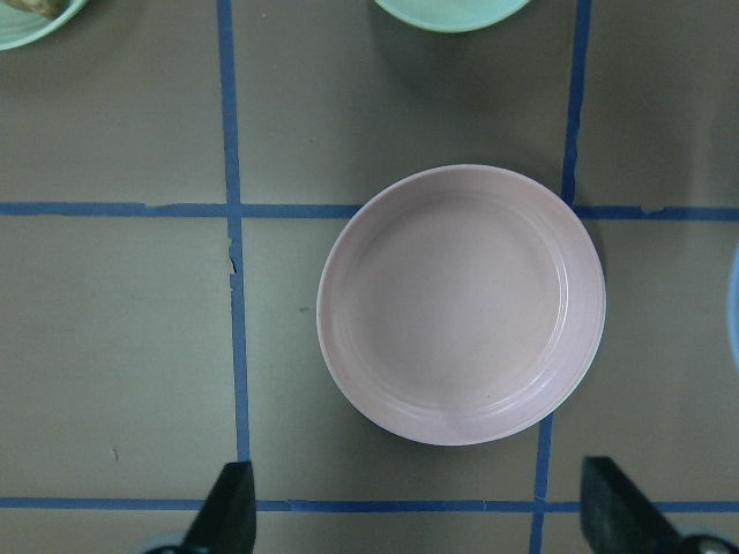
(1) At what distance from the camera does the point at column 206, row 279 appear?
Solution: 42.3 centimeters
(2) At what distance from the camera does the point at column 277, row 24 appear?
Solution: 39.0 centimeters
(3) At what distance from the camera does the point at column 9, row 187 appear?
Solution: 40.6 centimeters
